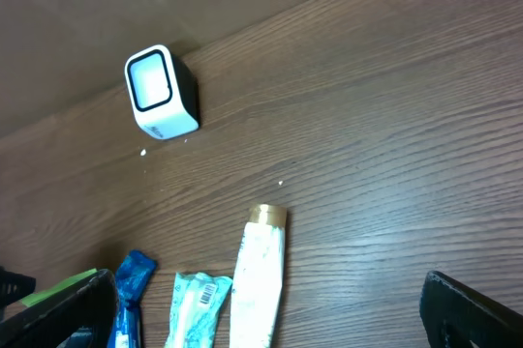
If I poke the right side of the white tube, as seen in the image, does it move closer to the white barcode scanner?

Yes

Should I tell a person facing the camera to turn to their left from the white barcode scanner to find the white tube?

Yes

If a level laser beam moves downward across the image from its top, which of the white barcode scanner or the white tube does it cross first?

The white barcode scanner

